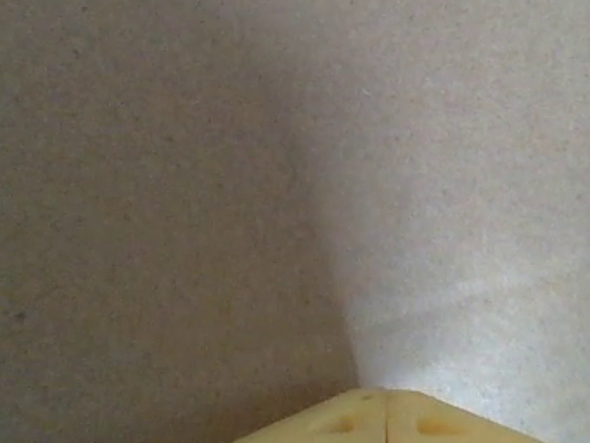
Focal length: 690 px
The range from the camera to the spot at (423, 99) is 9.8 centimetres.
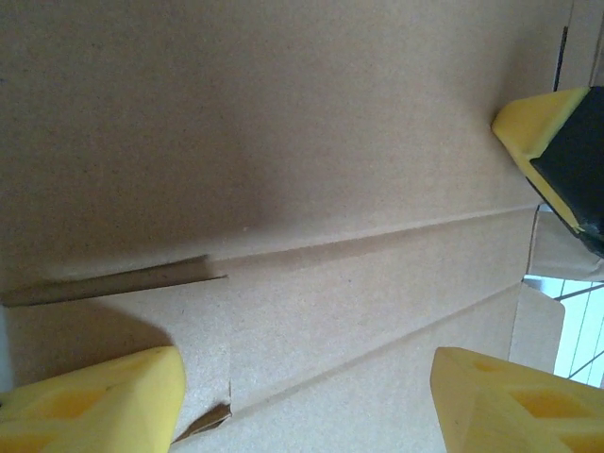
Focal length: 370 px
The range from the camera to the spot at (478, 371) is 7.7 centimetres.
